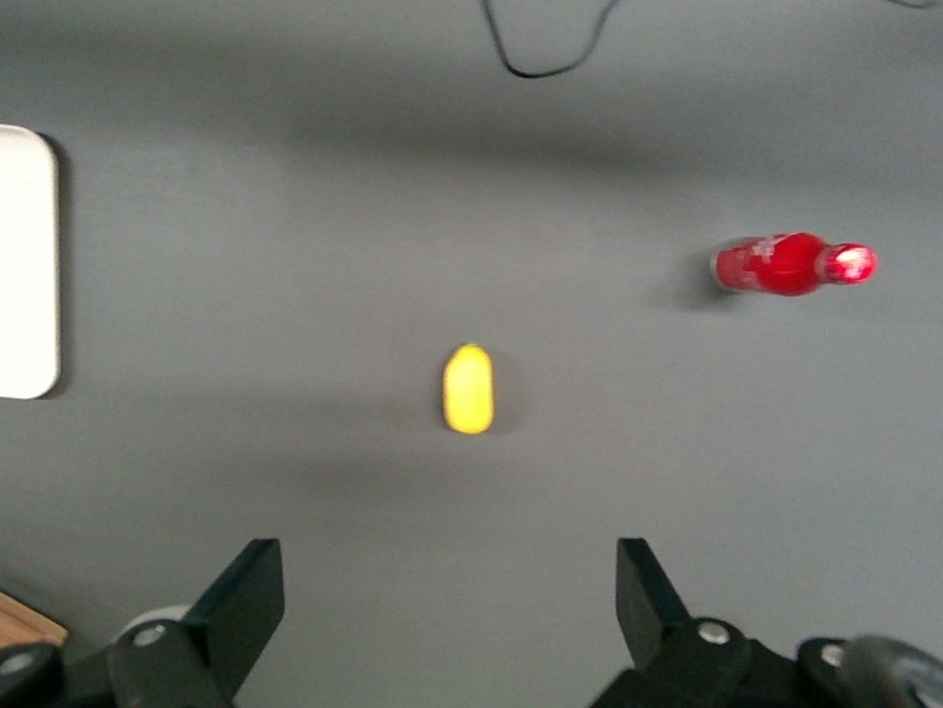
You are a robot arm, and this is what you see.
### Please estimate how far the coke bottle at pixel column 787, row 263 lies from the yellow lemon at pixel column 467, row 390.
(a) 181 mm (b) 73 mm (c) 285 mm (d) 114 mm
c

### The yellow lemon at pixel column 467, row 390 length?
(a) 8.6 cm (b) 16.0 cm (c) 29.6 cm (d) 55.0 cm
a

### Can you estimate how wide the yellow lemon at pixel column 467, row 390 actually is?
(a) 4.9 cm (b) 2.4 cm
a

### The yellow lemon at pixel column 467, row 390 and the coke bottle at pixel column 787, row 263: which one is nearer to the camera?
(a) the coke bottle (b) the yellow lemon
a

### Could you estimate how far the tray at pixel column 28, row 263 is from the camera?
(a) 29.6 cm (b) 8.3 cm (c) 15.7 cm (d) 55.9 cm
d

